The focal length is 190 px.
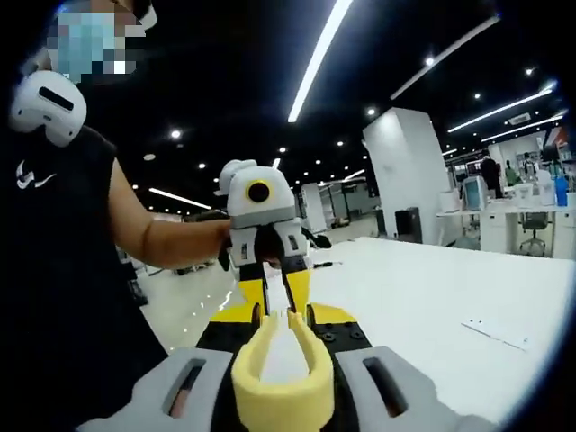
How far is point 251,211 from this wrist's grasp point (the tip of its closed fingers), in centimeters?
11.3

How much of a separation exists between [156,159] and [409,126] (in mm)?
4628

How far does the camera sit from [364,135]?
3.250 metres

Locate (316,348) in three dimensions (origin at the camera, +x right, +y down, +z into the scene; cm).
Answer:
(1.3, 5.0, 6.2)

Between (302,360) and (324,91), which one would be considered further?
(324,91)

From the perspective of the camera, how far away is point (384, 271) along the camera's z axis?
914 millimetres

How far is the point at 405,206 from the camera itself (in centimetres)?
264.6

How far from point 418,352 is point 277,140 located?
12.903 ft

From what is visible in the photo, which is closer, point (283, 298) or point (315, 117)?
point (283, 298)

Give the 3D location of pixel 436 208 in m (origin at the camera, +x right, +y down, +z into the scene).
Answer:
(2.396, -0.194, 2.280)

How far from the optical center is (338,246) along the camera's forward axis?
1.856 metres

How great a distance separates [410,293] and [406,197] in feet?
8.352

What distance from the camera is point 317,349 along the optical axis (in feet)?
0.200

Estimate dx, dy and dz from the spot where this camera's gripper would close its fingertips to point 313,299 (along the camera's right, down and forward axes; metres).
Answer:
(0.126, 0.314, 0.706)

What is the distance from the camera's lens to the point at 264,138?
344.8 centimetres

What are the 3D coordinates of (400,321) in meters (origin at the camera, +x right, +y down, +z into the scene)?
(0.376, 0.326, 0.466)

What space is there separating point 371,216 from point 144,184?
6531mm

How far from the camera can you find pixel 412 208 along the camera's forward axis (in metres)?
2.366

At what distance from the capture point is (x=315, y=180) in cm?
602.7

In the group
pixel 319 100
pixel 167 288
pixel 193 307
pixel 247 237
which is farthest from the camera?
pixel 167 288

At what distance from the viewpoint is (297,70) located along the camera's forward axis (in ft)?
5.884

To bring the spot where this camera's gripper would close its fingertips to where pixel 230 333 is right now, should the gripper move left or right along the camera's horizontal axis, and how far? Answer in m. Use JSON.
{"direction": "left", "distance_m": 0.035}

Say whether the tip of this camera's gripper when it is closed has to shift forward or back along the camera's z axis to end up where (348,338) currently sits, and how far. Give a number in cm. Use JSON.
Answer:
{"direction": "back", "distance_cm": 6.2}

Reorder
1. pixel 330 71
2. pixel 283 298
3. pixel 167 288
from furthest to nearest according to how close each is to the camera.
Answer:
pixel 167 288 → pixel 330 71 → pixel 283 298

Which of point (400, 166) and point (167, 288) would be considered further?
point (167, 288)

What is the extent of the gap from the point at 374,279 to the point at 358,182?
18.070ft
